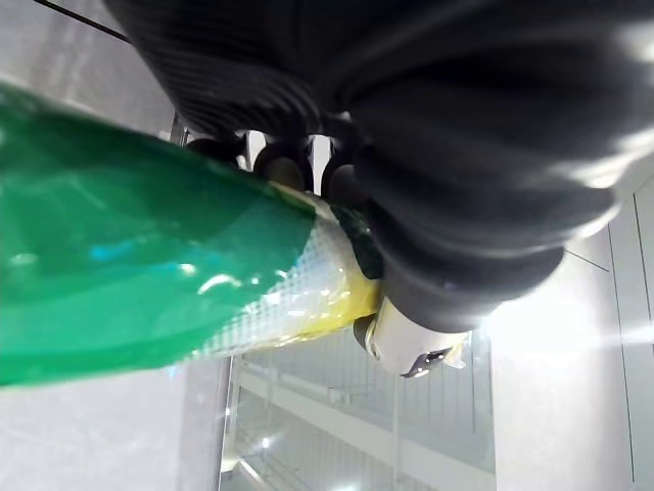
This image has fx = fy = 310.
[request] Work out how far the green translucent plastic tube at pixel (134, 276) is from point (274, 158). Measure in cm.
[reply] 6.4 cm
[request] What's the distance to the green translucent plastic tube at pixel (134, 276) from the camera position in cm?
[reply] 4.6 cm
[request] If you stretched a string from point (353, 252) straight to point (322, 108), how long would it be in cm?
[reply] 3.6 cm
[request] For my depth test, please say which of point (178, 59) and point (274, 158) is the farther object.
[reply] point (274, 158)
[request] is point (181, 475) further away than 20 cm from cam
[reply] yes
